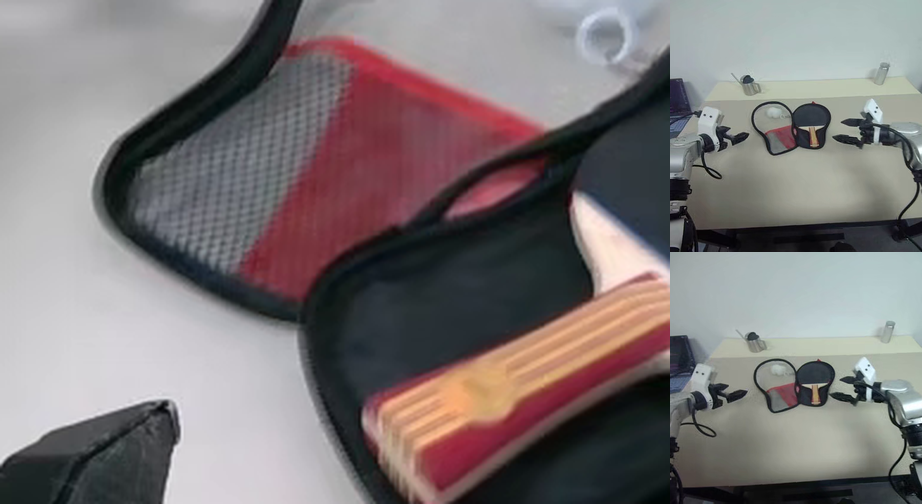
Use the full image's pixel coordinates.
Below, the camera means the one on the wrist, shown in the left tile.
how far away is point x=428, y=79 from the camera in this shot
In mm, please. Tell me briefly. Answer: Point x=428, y=79 appears at a camera distance of 334 millimeters.
Which is farther away in this picture, point x=388, y=436 or point x=255, y=139? Use a full sentence. Answer: Comparing how far point x=388, y=436 and point x=255, y=139 are from the camera, the farther is point x=255, y=139.
how far between point x=62, y=25 and point x=428, y=79
In mm, please. Use a full sentence. Answer: Measured point to point, point x=62, y=25 and point x=428, y=79 are 161 millimeters apart.
In terms of distance to the camera, which is greater: point x=407, y=321 or point x=435, y=74? Use a full sentence. Answer: Given point x=407, y=321 and point x=435, y=74, the farther one from the lens is point x=435, y=74.
Tell me the distance from the camera to point x=62, y=25. In mm, please. Tell me briefly. Answer: Measured from the camera, point x=62, y=25 is 399 millimeters away.
